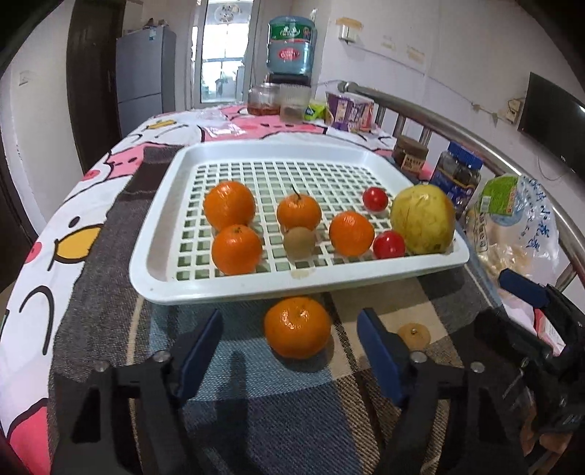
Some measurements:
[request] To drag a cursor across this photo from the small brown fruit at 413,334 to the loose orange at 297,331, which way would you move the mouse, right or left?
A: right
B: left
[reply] B
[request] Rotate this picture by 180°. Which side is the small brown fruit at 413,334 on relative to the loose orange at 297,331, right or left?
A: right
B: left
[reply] B
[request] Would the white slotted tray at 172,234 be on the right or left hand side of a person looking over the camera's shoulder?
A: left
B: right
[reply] A
